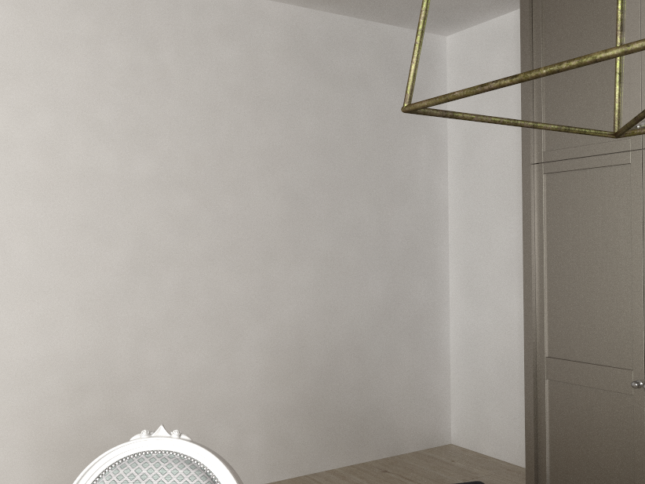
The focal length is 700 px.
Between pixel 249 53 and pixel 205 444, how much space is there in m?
1.87

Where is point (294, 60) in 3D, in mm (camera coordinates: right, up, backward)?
(-141, 917, -3511)

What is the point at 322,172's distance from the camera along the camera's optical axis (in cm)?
359

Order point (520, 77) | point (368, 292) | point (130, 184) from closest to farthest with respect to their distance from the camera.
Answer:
point (520, 77), point (130, 184), point (368, 292)

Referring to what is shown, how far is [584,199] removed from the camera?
2700 mm

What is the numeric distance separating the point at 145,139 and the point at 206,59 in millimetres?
495

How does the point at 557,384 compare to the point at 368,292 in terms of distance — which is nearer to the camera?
the point at 557,384

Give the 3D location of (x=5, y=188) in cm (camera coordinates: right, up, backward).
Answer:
(-127, 21, -277)

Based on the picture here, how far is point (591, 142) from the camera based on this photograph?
268cm

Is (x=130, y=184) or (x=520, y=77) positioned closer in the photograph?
(x=520, y=77)

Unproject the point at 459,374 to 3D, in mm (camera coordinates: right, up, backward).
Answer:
(785, -761, -3994)

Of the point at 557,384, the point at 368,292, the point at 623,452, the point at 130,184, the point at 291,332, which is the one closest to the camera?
the point at 623,452

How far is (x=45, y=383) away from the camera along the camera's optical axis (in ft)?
9.32

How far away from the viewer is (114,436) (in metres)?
2.99

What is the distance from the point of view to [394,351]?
3.83 m

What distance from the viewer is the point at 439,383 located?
4.01 metres

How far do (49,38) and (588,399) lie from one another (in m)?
2.60

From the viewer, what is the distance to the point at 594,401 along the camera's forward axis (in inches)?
105

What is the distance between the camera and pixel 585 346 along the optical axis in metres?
2.70

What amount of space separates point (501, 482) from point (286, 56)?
2343mm

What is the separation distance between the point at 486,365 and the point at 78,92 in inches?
98.2

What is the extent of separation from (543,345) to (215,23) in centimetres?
207

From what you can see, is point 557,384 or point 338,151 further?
point 338,151
